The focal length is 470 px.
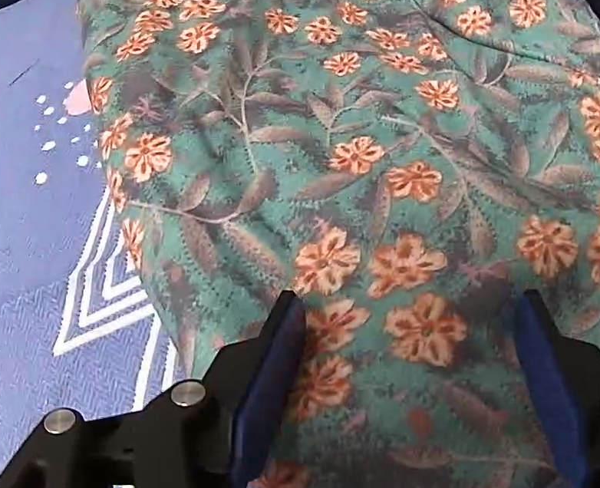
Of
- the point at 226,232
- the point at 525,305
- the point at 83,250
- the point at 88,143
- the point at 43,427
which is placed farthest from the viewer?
the point at 88,143

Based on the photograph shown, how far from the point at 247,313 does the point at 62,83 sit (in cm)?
18.1

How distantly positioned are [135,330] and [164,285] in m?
0.032

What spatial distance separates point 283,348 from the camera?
0.107 meters

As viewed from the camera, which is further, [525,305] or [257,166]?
[257,166]

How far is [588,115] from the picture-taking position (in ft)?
0.527

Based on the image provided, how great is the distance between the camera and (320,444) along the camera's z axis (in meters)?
0.108

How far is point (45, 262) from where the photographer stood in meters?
0.167

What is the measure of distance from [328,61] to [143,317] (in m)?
0.131

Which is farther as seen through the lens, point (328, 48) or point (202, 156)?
point (328, 48)

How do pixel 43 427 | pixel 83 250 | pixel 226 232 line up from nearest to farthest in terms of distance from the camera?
pixel 43 427, pixel 226 232, pixel 83 250

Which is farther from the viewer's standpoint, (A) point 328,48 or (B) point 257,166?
(A) point 328,48

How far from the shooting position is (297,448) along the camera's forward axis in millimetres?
108

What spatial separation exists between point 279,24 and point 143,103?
84 mm

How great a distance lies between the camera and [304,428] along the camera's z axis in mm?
111

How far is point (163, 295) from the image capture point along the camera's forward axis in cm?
13.8

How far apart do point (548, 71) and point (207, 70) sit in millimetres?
149

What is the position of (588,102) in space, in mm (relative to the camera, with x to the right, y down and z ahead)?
(118, -57, 162)

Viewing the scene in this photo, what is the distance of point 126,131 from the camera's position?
6.45 inches

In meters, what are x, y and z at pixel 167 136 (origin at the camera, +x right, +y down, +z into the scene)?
(-0.049, -0.037, 0.163)

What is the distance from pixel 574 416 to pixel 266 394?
0.059 meters

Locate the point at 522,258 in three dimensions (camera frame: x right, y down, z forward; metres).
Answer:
(0.067, 0.006, 0.132)

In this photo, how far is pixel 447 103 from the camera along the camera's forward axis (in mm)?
178
